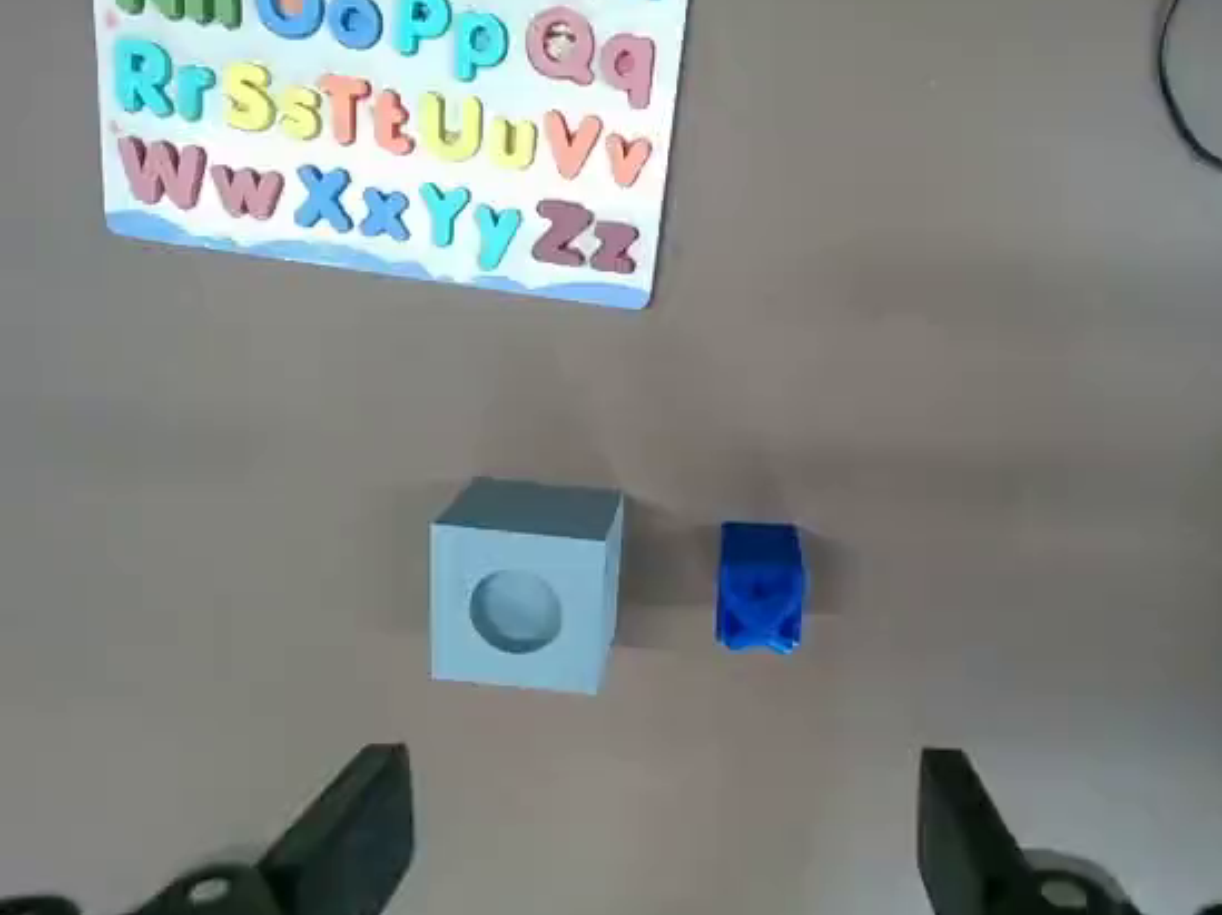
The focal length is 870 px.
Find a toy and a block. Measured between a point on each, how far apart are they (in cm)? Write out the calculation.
Toy: at (757, 586), depth ≈ 45.5 cm
Block: at (526, 617), depth ≈ 46.8 cm
Difference in the image plane ≈ 12.6 cm
Depth difference = 46.8 - 45.5 = 1.3 cm
Distance = √(difference in the image plane² + depth difference²) = √(12.6² + 1.3²) = 12.7 cm
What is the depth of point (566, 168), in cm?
45.4
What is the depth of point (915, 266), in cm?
47.2
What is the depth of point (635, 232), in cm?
46.2
